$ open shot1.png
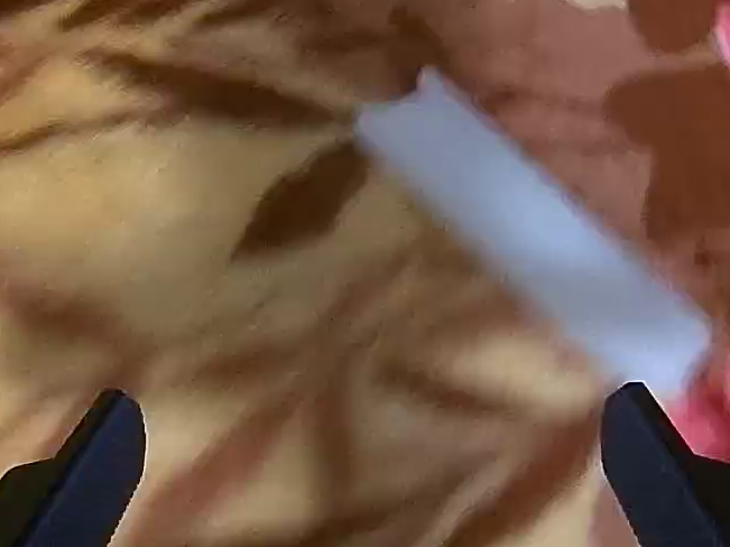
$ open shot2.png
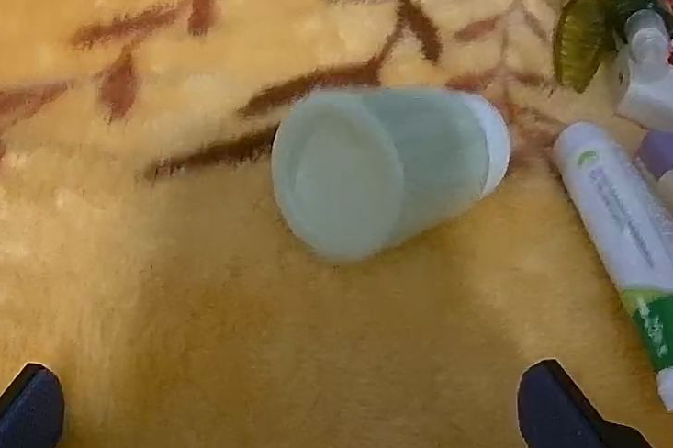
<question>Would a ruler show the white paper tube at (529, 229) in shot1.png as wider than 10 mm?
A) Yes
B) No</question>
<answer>A</answer>
